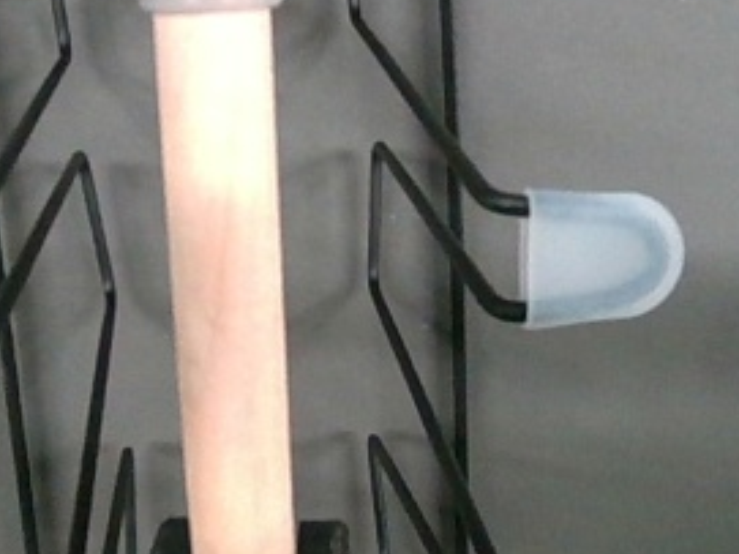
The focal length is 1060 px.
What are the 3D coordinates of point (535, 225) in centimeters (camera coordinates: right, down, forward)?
(2.5, -0.8, 16.0)

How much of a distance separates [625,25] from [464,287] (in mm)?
89

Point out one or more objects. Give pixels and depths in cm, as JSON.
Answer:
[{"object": "black cup holder", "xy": [456, 356], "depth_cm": 32.2}, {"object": "wooden rod", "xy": [211, 246], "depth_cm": 12.4}]

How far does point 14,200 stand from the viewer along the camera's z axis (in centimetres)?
29.7

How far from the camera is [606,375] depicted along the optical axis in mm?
333

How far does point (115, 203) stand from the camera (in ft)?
0.987

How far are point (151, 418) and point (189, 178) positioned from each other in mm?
208

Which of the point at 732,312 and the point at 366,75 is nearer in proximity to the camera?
the point at 366,75

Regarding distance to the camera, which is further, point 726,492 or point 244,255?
point 726,492

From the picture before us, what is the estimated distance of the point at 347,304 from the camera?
12.47 inches

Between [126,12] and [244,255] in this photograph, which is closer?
[244,255]

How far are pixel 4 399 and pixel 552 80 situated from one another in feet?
0.613

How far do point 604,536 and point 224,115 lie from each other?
26.5cm

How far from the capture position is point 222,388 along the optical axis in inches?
5.10

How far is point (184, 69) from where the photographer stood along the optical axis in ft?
0.388

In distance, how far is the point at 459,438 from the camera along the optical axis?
329 millimetres

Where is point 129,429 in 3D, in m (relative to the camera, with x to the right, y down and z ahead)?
(-0.073, 0.046, 0.318)

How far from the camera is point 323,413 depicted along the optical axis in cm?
32.4
